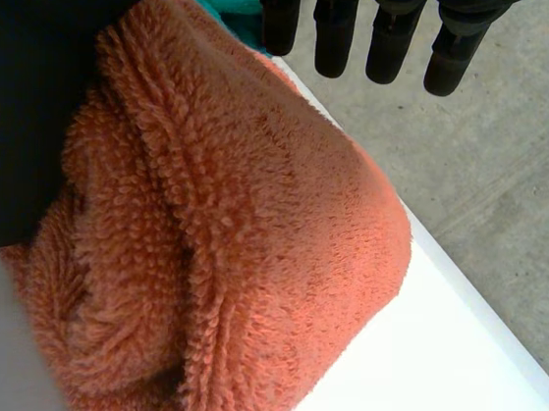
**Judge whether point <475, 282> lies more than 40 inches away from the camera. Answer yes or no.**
No

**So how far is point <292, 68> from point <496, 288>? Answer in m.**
About 0.568 meters apart.

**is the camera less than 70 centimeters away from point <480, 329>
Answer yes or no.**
Yes

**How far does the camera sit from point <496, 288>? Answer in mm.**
Looks like 562 millimeters.

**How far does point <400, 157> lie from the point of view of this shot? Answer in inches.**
Roughly 26.3 inches from the viewpoint.

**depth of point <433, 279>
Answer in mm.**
392 millimeters.

